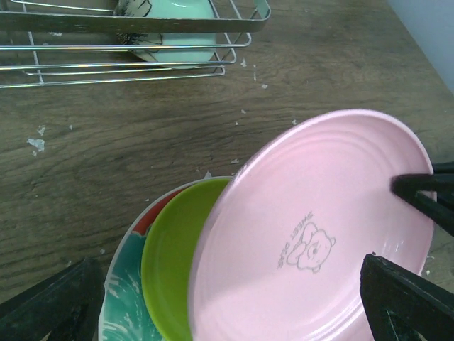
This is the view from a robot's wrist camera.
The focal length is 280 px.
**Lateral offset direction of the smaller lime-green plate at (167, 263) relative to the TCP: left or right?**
left

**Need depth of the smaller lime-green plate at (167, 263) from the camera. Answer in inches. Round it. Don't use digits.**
nine inches

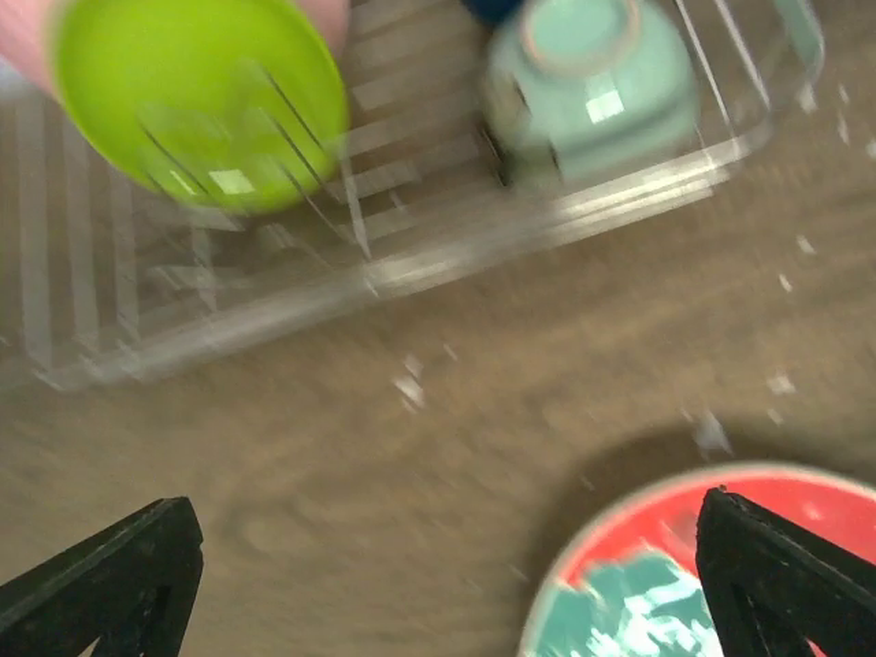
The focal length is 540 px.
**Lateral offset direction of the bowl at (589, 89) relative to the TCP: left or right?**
right

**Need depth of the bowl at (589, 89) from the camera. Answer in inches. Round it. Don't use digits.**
ten inches

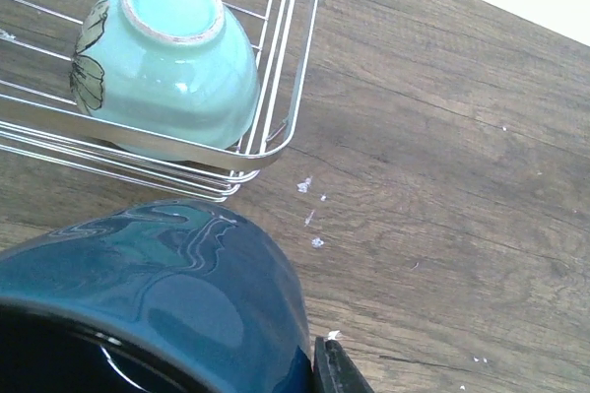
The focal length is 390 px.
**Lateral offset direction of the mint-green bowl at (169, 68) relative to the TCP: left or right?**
left

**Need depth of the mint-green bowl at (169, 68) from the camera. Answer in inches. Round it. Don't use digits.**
eight inches

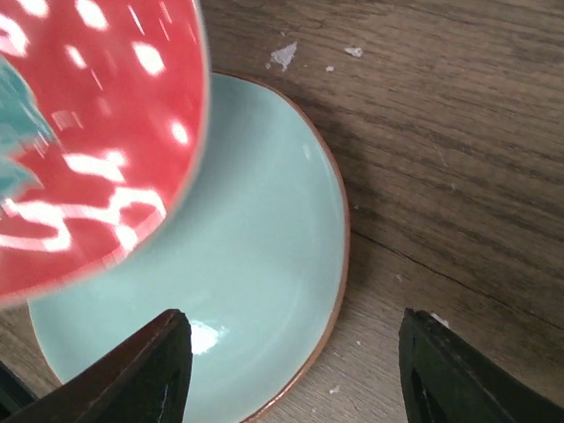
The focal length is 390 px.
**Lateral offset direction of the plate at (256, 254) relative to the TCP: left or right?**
left

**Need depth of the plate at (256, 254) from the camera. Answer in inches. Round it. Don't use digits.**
eight inches

